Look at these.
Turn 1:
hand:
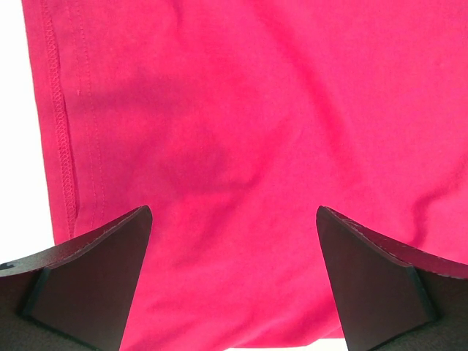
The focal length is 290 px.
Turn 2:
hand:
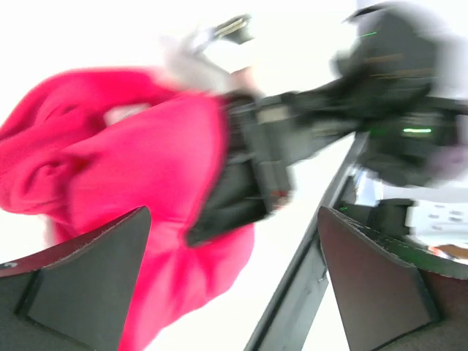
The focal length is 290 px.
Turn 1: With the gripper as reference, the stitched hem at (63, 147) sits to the left.
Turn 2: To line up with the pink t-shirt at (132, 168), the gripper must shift left.
